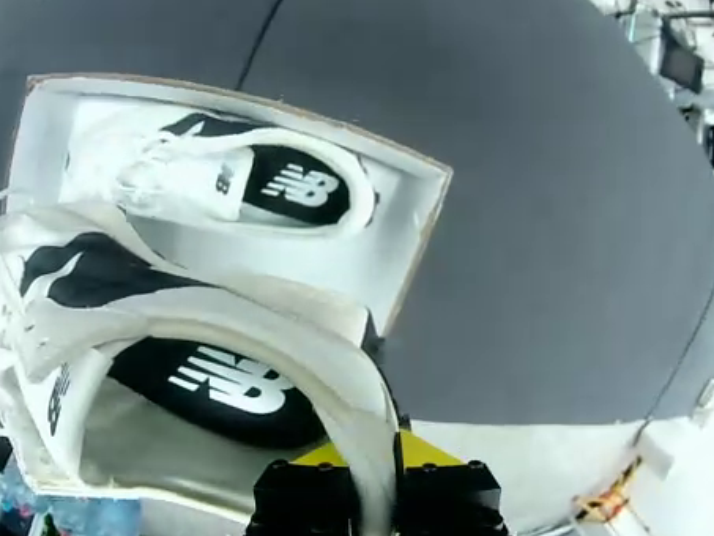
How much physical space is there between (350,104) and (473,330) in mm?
302

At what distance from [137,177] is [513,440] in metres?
2.215

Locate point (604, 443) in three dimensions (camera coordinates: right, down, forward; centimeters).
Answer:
(223.7, 152.9, 207.3)

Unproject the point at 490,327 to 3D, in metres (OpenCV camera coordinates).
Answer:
(0.174, 0.075, 0.403)

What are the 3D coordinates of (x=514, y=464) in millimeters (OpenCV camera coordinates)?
(1083, 1334, 1815)

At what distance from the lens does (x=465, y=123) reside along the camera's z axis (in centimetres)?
31.8

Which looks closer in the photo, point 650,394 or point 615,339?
point 615,339

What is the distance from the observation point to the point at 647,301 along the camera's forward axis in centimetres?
46.5

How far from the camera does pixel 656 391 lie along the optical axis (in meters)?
0.605

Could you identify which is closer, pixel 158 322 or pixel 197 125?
pixel 158 322

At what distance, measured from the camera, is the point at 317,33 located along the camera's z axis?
26.6cm

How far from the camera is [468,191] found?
341 mm

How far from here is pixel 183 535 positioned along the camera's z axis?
155.0 centimetres

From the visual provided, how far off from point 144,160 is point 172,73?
0.422 ft

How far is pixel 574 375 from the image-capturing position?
476 mm

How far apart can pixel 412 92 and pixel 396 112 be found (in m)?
0.029

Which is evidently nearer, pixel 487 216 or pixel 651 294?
pixel 487 216

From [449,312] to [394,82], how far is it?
26.7 centimetres

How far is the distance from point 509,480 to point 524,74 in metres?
2.530

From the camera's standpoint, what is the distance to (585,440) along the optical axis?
1.953 meters

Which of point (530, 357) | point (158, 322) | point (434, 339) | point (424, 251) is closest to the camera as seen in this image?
point (158, 322)

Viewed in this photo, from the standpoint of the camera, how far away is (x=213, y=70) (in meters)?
0.259

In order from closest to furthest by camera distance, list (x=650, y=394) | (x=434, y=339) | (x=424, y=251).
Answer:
(x=424, y=251) < (x=434, y=339) < (x=650, y=394)
